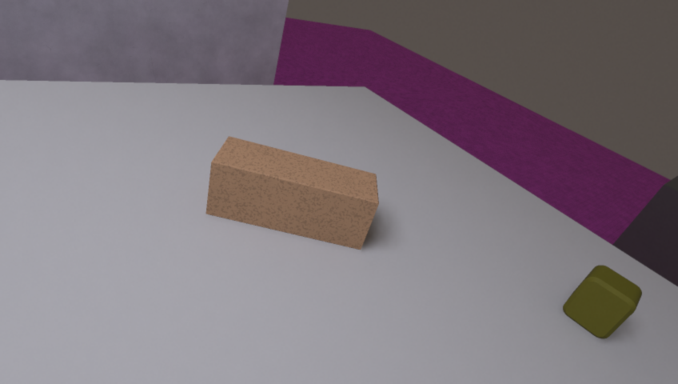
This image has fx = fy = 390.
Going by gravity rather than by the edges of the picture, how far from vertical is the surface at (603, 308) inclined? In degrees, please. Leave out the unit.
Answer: 0
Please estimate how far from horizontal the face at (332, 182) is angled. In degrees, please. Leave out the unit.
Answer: 0
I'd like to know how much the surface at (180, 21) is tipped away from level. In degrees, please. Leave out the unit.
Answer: 90
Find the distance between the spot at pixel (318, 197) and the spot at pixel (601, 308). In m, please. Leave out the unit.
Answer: 0.198
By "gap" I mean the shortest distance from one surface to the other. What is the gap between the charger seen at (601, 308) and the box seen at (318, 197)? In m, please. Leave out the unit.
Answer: 0.147
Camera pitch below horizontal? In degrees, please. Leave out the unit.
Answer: 31
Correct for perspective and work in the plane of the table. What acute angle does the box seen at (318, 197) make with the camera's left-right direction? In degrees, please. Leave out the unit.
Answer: 2
